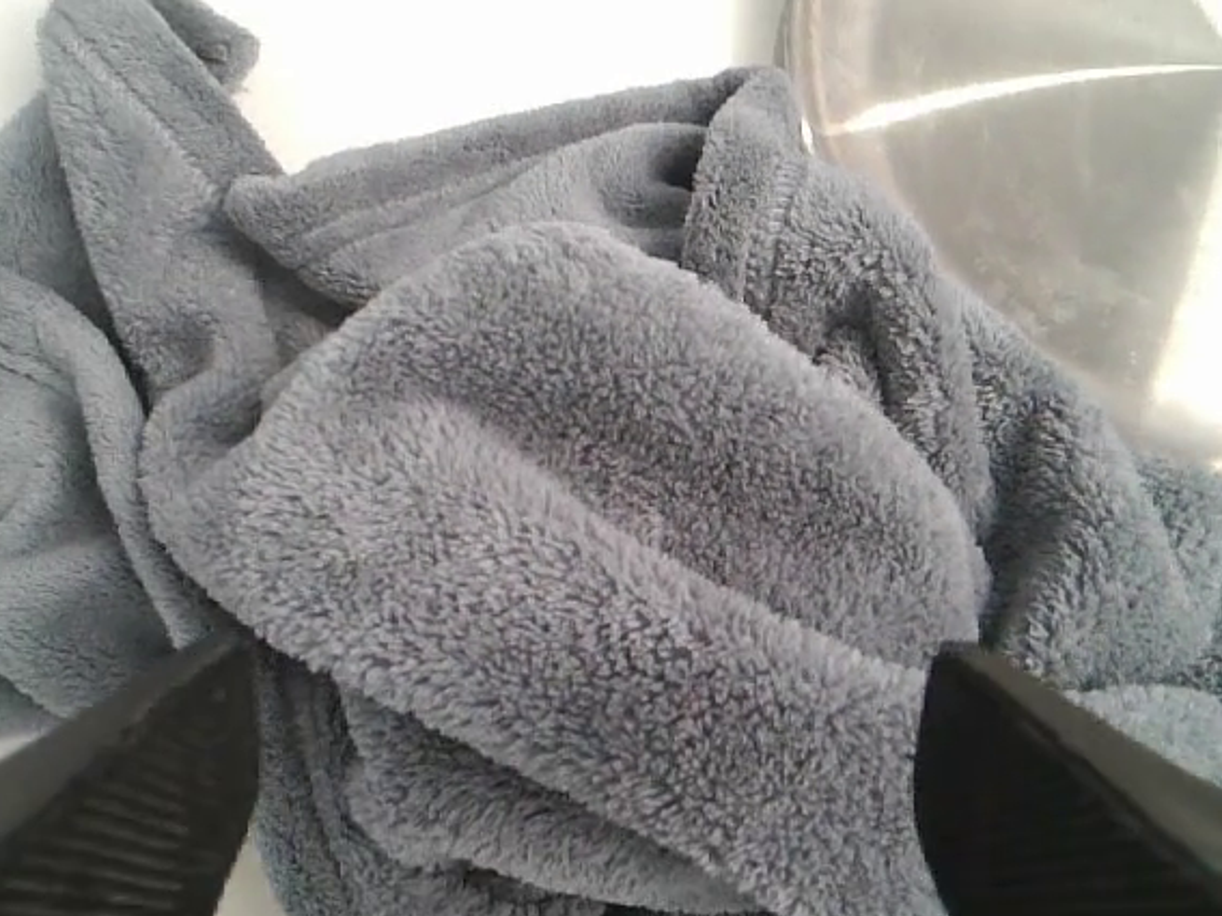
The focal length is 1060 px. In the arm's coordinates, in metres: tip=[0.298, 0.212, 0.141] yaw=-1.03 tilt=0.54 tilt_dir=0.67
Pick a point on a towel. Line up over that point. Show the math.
Towel: pixel (598, 453)
Where the gripper would land: (599, 745)
Offset right in the image ≈ -0.002 m
Offset up in the image ≈ 0.049 m
Image right, in the arm's axes = (cos(yaw), sin(yaw)) = (cos(-1.03), sin(-1.03)) = (0.515, -0.857)
Image up, in the arm's axes = (-sin(yaw), cos(yaw)) = (0.857, 0.515)
Move = offset right × image right + offset up × image up = -0.002 × (0.515, -0.857) + 0.049 × (0.857, 0.515) = (0.041, 0.027) m
Goal = tip + move = (0.298, 0.212) + (0.041, 0.027) = (0.339, 0.239) m
Length of the move = √(0.041² + 0.027²) = 0.049 m
Lined up before moving (within 0.02 m)? 0.049 ≥ 0.02, so no
